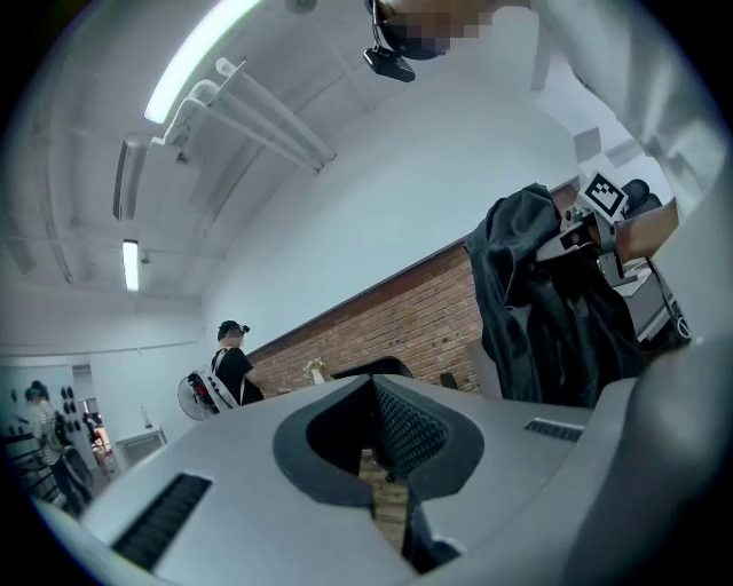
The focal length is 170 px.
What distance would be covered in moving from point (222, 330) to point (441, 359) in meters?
1.791

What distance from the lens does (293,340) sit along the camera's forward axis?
180.6cm

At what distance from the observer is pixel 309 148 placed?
4.311ft

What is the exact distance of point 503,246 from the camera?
0.598 ft

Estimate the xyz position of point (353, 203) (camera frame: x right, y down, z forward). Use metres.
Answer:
(-0.125, -0.764, 1.380)

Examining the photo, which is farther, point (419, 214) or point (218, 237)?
point (218, 237)

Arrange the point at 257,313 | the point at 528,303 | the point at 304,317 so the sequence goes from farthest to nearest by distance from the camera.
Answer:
the point at 257,313 → the point at 304,317 → the point at 528,303

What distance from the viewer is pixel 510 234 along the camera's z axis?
18.4cm

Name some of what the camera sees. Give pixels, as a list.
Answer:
- garment [550, 299]

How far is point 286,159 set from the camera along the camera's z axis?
156.0 cm

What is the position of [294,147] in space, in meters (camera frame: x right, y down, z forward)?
(-0.645, -1.285, 1.194)

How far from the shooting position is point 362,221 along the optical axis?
52.67 inches

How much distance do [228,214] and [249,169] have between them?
0.716m

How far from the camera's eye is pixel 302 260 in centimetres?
159.7

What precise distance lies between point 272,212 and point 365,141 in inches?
53.48

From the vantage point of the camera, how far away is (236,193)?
161.5cm

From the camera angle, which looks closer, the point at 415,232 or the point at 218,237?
the point at 415,232

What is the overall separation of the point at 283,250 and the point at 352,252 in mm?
872
